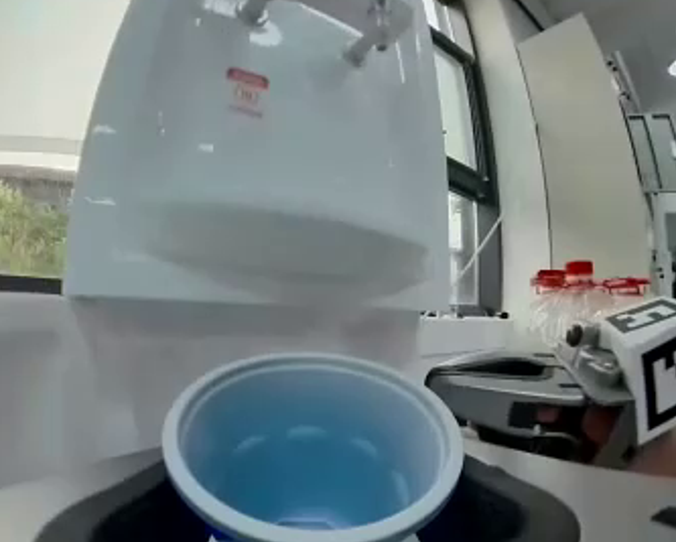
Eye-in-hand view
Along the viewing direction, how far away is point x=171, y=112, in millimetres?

178 mm

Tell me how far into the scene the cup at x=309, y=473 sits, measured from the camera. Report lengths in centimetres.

9.9 cm

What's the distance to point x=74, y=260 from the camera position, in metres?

0.128 m

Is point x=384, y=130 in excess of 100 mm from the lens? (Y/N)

Y

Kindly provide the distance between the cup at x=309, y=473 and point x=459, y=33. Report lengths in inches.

94.6 in

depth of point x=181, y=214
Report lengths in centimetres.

14.9 cm

